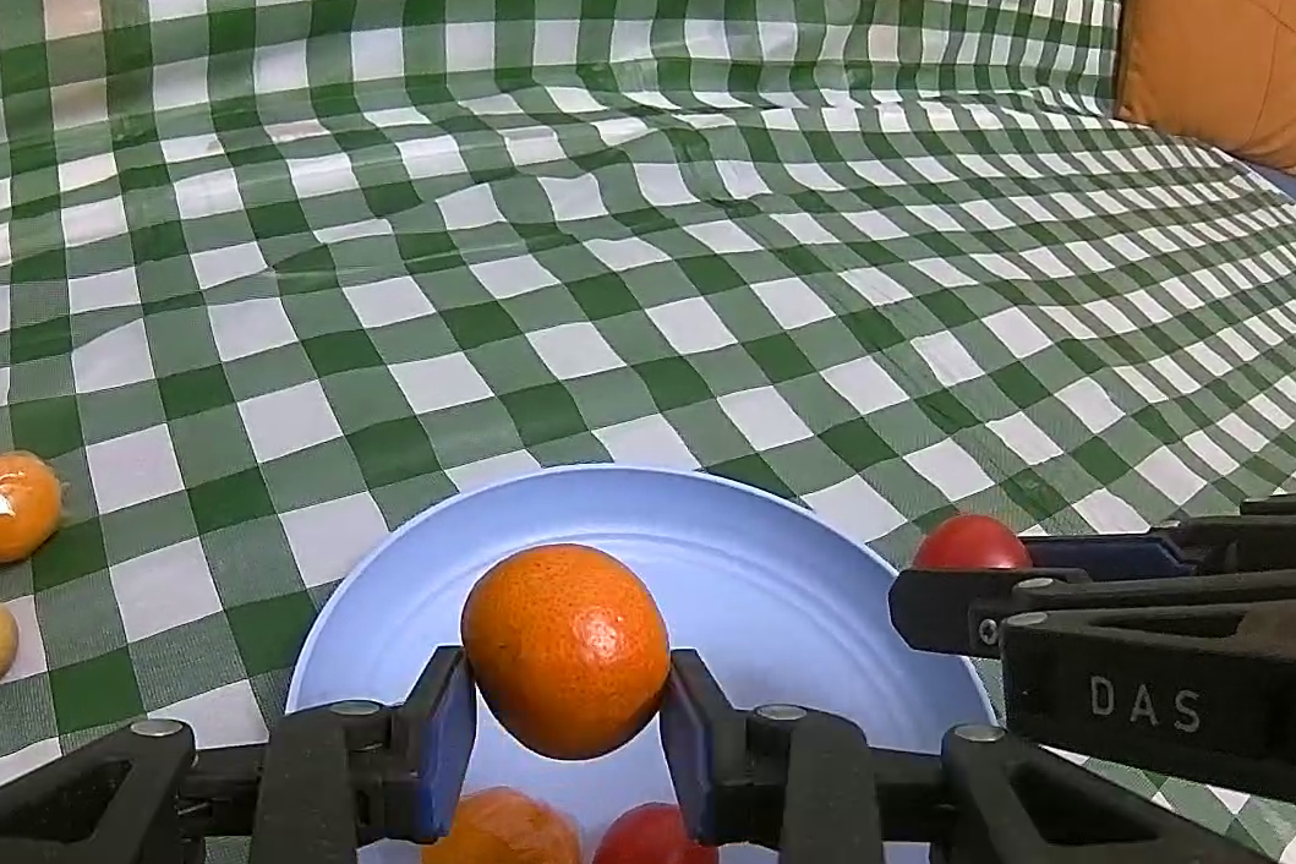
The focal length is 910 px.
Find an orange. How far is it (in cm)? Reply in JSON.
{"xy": [568, 650], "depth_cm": 13.4}
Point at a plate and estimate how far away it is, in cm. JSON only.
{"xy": [727, 534], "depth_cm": 30.2}
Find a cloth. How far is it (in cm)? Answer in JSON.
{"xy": [599, 185], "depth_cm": 47.9}
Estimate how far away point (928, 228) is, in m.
0.535
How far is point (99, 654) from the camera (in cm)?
24.9
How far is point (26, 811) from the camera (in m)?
0.071
